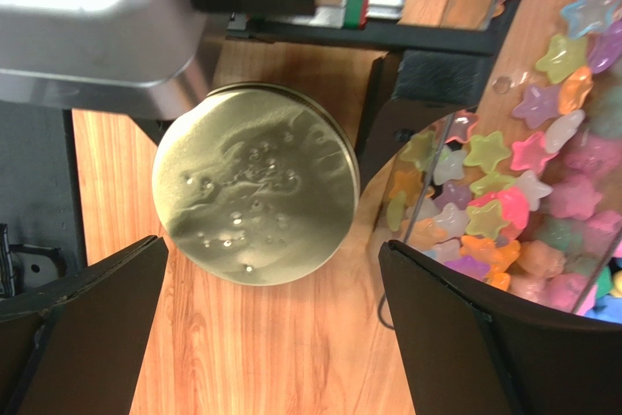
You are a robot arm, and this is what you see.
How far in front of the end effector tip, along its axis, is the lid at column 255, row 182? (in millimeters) 16 millimeters.
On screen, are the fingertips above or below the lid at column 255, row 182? Below.
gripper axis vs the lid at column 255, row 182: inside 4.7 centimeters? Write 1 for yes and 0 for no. 1
